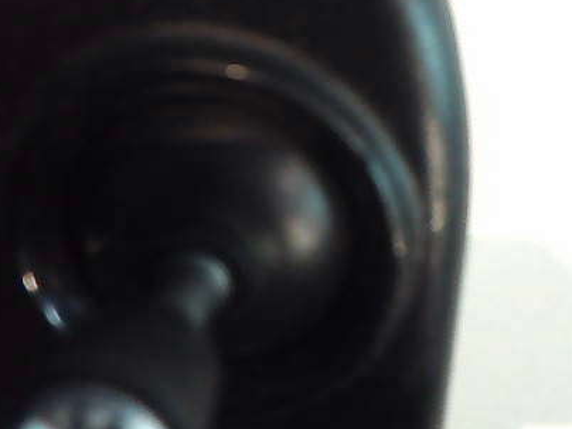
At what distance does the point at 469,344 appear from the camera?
0.328 feet

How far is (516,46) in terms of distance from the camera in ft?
0.252

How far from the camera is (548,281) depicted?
92 millimetres

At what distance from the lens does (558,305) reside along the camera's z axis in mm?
93

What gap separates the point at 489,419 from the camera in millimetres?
106

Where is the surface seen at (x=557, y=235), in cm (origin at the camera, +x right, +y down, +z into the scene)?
(3.8, 0.3, 8.8)

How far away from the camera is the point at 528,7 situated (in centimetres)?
7.5

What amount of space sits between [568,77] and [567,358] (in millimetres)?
45

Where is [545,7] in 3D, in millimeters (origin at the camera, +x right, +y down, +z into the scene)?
(31, -25, 74)

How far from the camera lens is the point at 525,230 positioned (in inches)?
3.48

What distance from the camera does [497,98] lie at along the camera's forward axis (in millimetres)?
81

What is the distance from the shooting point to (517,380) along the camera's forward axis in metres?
0.101

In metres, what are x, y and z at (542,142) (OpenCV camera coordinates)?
(0.034, -0.009, 0.082)
